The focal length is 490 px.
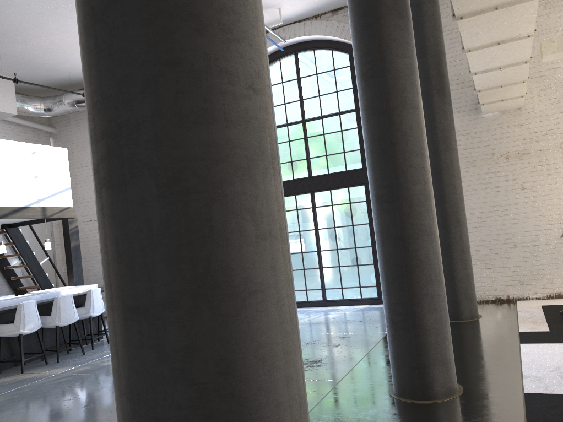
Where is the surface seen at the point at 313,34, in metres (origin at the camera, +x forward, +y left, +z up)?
(9.11, -0.60, 3.26)

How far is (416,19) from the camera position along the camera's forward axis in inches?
273

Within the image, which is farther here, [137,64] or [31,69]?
[31,69]

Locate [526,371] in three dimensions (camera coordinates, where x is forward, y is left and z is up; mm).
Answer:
(4309, -2171, -1424)

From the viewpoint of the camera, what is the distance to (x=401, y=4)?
407 cm

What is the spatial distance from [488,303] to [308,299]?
330 centimetres

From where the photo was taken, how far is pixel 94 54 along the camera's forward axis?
4.07ft

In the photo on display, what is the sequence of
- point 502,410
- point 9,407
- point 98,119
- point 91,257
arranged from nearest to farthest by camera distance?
point 98,119 → point 502,410 → point 9,407 → point 91,257

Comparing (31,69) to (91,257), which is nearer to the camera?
(31,69)

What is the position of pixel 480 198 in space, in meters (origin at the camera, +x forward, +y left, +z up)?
(7.90, -3.22, 0.20)

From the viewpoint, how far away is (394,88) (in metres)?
4.00

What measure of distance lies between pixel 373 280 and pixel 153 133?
819 cm

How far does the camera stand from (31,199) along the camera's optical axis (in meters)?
8.25

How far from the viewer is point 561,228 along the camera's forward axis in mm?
7420

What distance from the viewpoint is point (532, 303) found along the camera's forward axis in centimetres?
730

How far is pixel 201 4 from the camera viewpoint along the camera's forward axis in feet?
3.95

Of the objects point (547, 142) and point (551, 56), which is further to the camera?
point (547, 142)

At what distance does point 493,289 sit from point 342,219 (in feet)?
9.40

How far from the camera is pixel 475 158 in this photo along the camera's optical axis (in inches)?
312

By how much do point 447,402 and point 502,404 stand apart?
1.30ft

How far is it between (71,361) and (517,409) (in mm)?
5865

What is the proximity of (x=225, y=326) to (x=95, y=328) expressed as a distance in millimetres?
8058

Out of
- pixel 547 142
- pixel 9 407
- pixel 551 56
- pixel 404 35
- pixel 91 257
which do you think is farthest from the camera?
pixel 91 257
